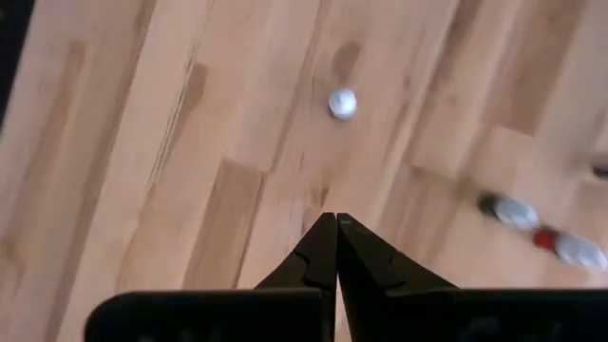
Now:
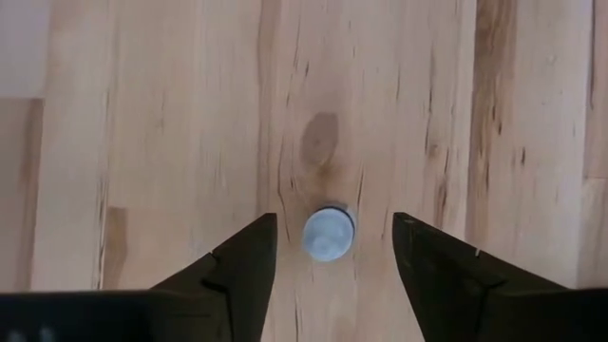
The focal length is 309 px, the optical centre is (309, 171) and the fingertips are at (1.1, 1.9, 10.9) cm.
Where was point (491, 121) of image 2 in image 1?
[443, 76]
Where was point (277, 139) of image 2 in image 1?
[320, 50]
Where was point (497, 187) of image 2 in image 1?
[436, 112]
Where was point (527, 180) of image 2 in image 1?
[453, 111]
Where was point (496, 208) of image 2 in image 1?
[432, 123]
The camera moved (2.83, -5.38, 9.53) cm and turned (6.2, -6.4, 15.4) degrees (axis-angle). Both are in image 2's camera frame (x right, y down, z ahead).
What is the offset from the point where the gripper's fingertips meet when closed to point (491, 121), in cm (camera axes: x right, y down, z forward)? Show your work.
Same point in image 1: (443, 76)
Lens distortion: small
Without the rotation = (443, 76) rotated by (-6.2, 6.4, -15.4) degrees = (454, 70)
Disparity in y = 70 - 121 = -51 px
Pixels from centre = 70 - 171 = -101 px
Depth = (focal length * move down - pixels from centre * move ahead) / disparity = (309 * (-5.38) - (-101) * 9.53) / (-51) = (-1662.42 - (-962.53)) / (-51) = -699.89 / (-51) = 13.7 cm
Right of the camera: about 8.2 cm
Down from the camera: about -2.3 cm
From the fingertips = (right, down, depth) - fingertips = (8.2, -2.3, 13.7) - (1.1, 1.9, 10.9) = (7.1, -4.2, 2.8) cm
Between the fingers? no
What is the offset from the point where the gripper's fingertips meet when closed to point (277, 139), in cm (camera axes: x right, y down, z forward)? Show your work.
Same point in image 1: (320, 50)
Lens distortion: small
Without the rotation = (320, 50) rotated by (-6.2, 6.4, -15.4) degrees = (326, 83)
Disparity in y = 83 - 139 = -56 px
Pixels from centre = 83 - 171 = -88 px
Depth = (focal length * move down - pixels from centre * move ahead) / disparity = (309 * (-5.38) - (-88) * 9.53) / (-56) = (-1662.42 - (-838.64)) / (-56) = -823.78 / (-56) = 14.7 cm
Right of the camera = (x - centre x) * depth / focal length = (277 - 309) * 14.7 / 309 = -1.5 cm
Down from the camera = (y - centre y) * depth / focal length = (139 - 171) * 14.7 / 309 = -1.5 cm
From the fingertips = (right, down, depth) - fingertips = (-1.5, -1.5, 14.7) - (1.1, 1.9, 10.9) = (-2.6, -3.4, 3.8) cm
Between the fingers? no
